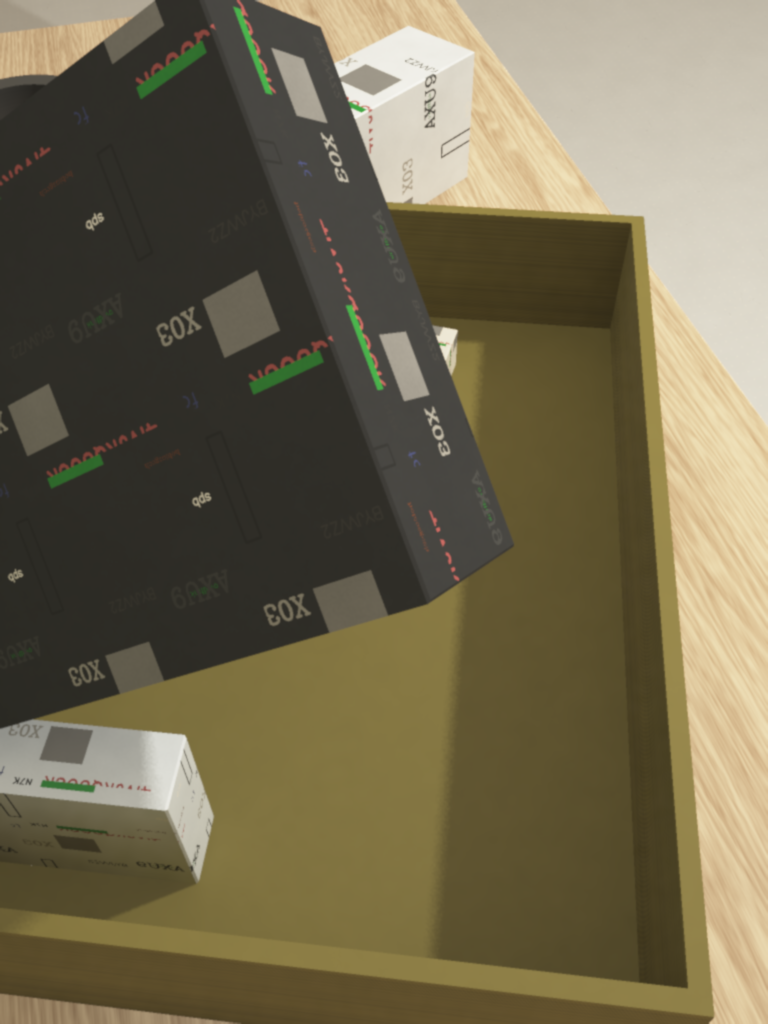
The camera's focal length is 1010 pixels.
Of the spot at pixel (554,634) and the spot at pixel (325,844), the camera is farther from the spot at pixel (554,634).
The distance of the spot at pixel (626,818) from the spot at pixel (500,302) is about 310 millimetres.
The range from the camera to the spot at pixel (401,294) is 278 millimetres.
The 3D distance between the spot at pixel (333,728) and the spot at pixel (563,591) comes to 127 millimetres.
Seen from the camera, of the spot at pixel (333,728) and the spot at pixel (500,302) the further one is the spot at pixel (500,302).
